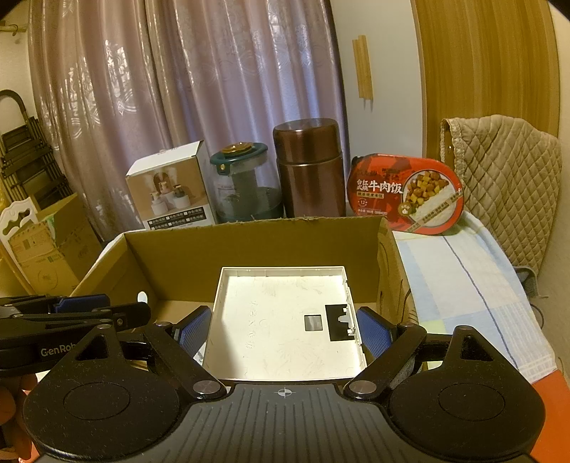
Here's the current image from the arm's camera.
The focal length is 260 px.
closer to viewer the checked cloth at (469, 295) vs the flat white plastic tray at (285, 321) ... The flat white plastic tray.
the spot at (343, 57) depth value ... 90.6 cm.
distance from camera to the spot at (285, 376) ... 11.9 cm.
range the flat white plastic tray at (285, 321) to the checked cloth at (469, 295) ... 29.7 cm.
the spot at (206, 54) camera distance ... 100.7 cm.
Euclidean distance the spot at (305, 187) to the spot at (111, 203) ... 154.1 cm.
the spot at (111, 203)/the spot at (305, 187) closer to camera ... The spot at (305, 187).
